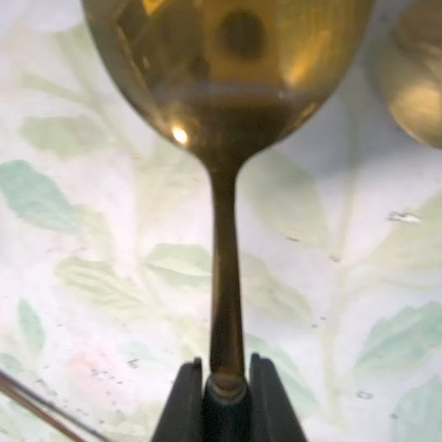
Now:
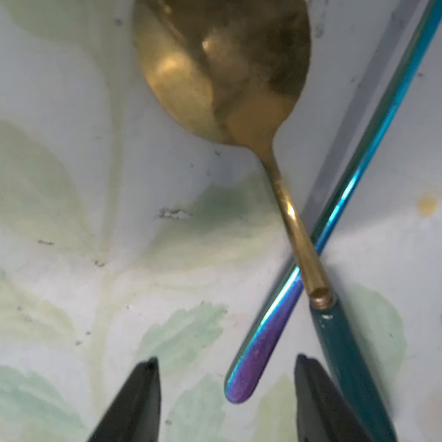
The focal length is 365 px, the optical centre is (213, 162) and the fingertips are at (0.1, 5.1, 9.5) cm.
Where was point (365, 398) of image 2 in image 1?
out of view
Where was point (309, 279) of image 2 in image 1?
out of view
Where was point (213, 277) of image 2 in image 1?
out of view
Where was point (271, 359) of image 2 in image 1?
out of view
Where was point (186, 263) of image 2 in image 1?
[414, 263]
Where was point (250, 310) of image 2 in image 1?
out of view
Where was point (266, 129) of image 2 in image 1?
out of view
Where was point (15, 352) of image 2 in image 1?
[266, 327]
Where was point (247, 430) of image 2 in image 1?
out of view
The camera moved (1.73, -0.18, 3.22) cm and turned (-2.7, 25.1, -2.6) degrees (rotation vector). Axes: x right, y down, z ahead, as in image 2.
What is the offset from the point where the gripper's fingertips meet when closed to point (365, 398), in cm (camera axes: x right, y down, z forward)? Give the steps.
In image 1: out of view, so can't triangulate
Depth ~ 13.2 cm
Right of the camera ~ 5.5 cm
Down from the camera ~ 8.0 cm
Offset = (right, down, depth) - fingertips = (5.5, 8.0, 13.2) - (0.1, 5.1, 9.5) = (5.4, 2.9, 3.7) cm
Would the fingertips close on that exact spot? no
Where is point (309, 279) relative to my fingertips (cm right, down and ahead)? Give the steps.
In image 1: out of view, so can't triangulate
Depth ~ 11.4 cm
Right of the camera ~ 3.0 cm
Down from the camera ~ 3.4 cm
Offset = (right, down, depth) - fingertips = (3.0, 3.4, 11.4) - (0.1, 5.1, 9.5) = (2.9, -1.7, 1.9) cm
Would the fingertips close on that exact spot? no
